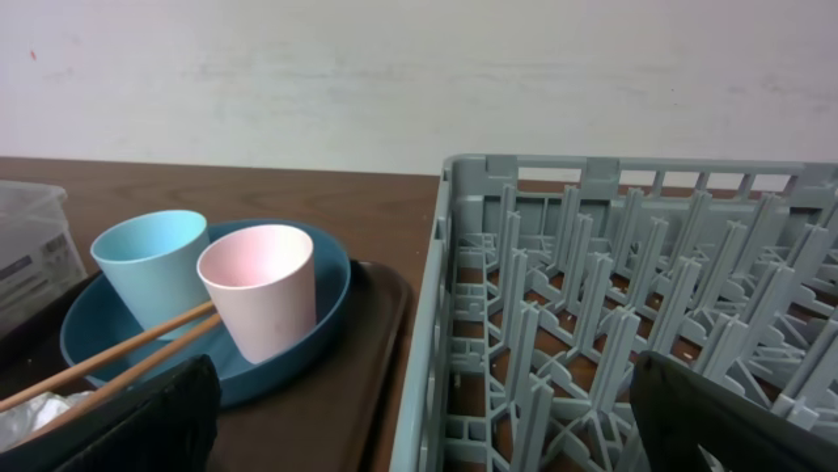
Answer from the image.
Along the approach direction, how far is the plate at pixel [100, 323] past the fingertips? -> 180 millimetres
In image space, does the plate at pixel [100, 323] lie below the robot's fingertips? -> no
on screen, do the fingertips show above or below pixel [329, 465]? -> above
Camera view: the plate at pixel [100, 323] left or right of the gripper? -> left
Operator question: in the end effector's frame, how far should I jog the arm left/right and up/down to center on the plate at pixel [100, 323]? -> left by 232 millimetres; down by 116 millimetres
